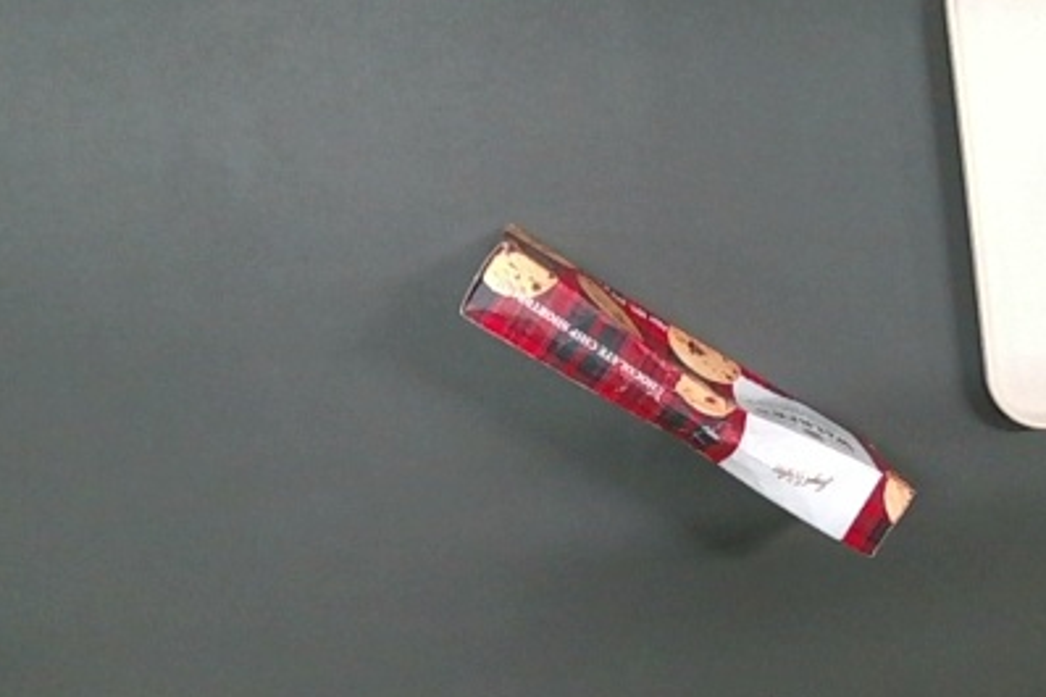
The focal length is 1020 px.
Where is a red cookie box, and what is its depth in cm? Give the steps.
Position in the image: (534, 298)
Opposite edges: (481, 266), (896, 520)
Size in pixels = √((896 − 481)² + (520 − 266)²) = 487 px
Real size ≈ 23.5 cm
Distance from the camera = focal length × real size / size in pixels = 1020 × 23.5 / 487 = 49.2 cm
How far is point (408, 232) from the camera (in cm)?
55.3
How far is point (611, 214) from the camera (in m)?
0.551
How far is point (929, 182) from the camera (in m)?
0.547
